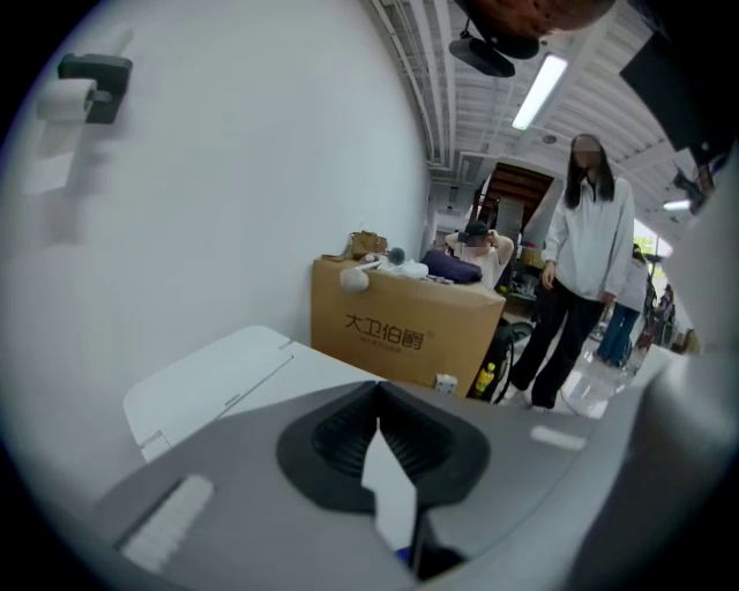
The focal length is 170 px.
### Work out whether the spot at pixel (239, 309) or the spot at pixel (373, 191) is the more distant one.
spot at pixel (373, 191)

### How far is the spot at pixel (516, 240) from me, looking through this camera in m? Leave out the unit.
2.53

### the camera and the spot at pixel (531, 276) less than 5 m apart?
Yep

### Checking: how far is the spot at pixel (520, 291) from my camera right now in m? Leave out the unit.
2.48

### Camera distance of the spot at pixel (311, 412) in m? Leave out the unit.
0.07

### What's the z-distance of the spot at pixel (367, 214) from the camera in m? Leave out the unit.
1.23

